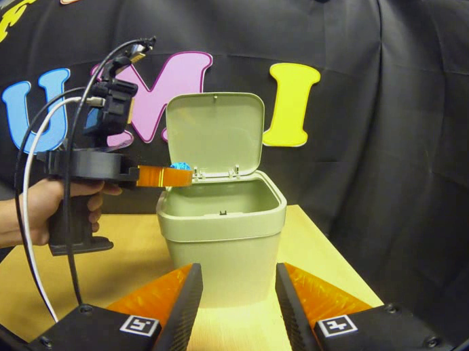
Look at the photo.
Looking at the picture, what's the actual width of the lid? About 191mm, judging by the image.
Looking at this photo, what's the depth of the pale green desktop bin? Roughly 278mm.
Tell me how far it is between the lid at <213, 118> and the pale green desktop bin at <203, 219>. Around 232mm.
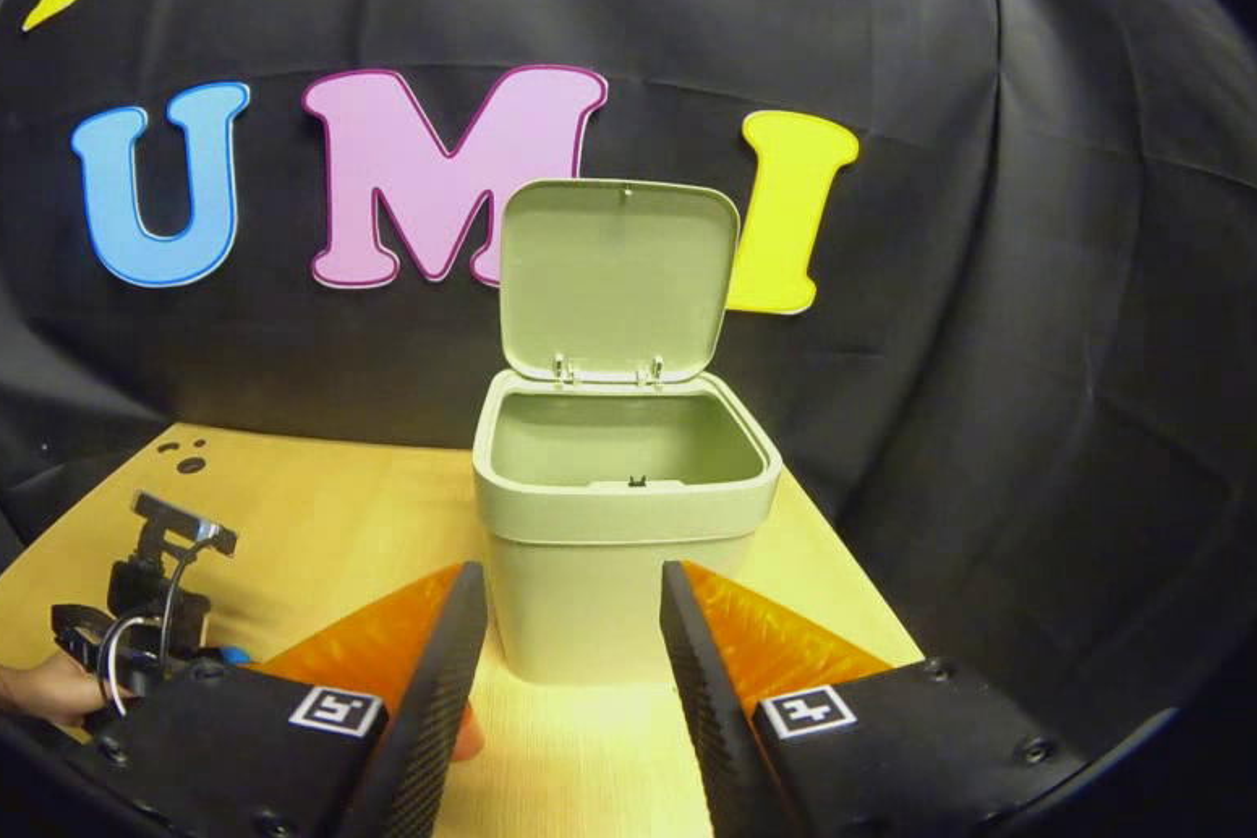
Looking at this photo, what's the depth of the pale green desktop bin? Roughly 531mm.
Tell me how far it is between the lid at <619, 245> and the pale green desktop bin at <627, 464>. Around 262mm.
